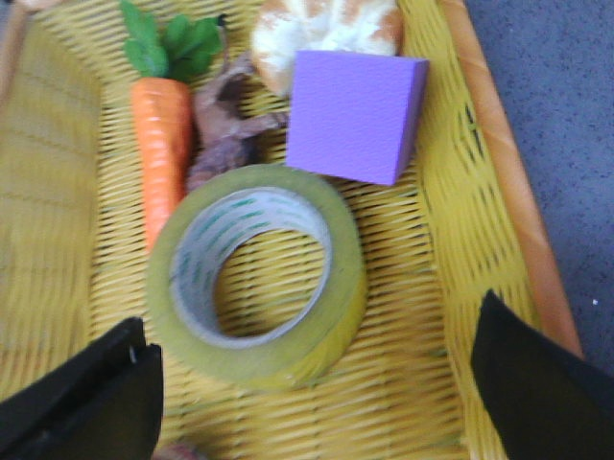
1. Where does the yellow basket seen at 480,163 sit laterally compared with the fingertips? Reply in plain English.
For the yellow basket seen at 480,163: 3.1 inches to the right.
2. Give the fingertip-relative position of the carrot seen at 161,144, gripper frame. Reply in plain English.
About 3.7 inches to the left, 0.4 inches up and 7.8 inches forward.
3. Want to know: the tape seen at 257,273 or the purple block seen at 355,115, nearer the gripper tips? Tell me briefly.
Should be the purple block.
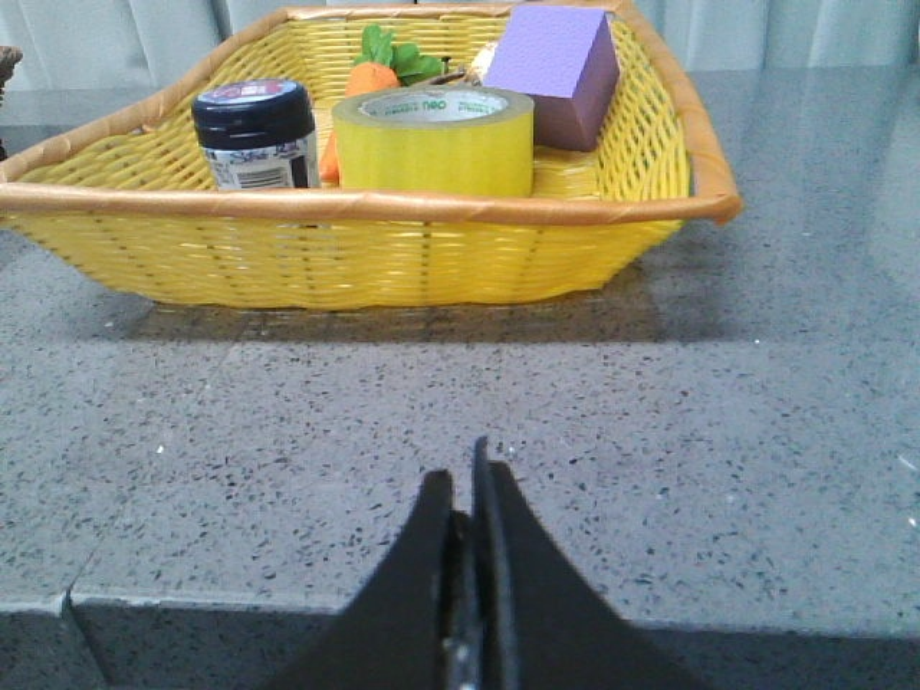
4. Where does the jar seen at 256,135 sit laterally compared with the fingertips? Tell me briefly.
For the jar seen at 256,135: 3.3 inches to the left.
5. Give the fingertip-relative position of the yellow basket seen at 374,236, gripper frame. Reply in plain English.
About 1.3 inches to the left, 0.5 inches up and 6.0 inches forward.
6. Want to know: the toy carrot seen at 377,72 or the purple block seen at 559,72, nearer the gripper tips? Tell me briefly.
Should be the purple block.
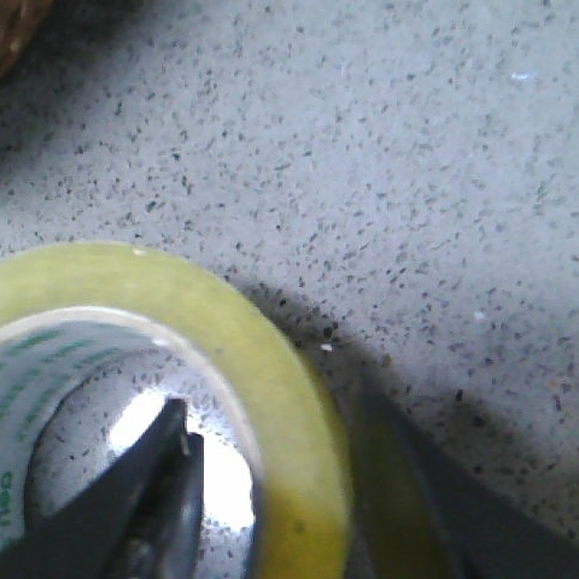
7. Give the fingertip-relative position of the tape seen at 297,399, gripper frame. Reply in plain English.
About 0.1 inches to the right, 0.3 inches up and 0.1 inches forward.
